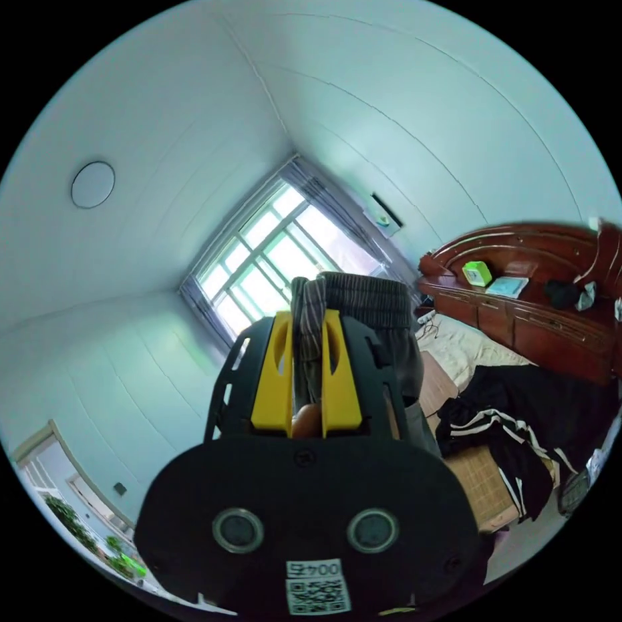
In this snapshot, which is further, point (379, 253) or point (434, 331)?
point (379, 253)

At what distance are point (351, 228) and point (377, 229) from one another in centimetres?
37.4

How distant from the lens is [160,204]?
1.537 meters

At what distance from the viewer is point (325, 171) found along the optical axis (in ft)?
7.249

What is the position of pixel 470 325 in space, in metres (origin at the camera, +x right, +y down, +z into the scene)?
(1.271, 0.102, 1.174)

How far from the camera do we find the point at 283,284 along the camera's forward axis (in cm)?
290.6

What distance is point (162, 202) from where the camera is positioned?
1538mm

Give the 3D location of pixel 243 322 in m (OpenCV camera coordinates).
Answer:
(-1.177, 0.194, 3.152)

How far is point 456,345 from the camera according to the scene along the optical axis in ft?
3.997

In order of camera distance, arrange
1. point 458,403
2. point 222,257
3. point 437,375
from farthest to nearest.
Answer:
1. point 222,257
2. point 437,375
3. point 458,403

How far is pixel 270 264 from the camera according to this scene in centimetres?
288.0

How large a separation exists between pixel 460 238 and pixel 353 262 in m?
1.702

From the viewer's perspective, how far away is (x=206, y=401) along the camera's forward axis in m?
2.255

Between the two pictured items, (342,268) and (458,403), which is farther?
(342,268)

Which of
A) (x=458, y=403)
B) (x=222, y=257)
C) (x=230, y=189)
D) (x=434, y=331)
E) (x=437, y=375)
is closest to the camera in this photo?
(x=458, y=403)

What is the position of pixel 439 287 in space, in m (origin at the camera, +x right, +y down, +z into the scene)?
(1.226, -0.229, 1.540)

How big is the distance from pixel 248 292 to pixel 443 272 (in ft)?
9.198

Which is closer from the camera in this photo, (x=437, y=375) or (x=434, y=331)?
(x=437, y=375)

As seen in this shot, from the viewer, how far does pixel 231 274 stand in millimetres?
3051

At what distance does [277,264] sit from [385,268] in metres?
1.621

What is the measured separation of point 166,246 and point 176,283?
1.063m

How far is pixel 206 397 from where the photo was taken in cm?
231.3

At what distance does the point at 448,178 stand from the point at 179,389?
11.343 ft
